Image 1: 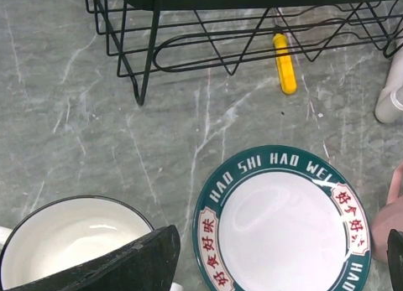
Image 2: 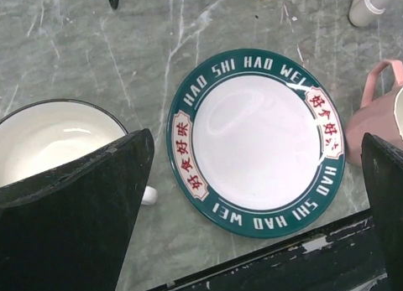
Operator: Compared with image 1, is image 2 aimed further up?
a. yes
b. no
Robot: b.
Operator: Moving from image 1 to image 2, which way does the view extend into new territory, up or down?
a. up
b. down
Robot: b.
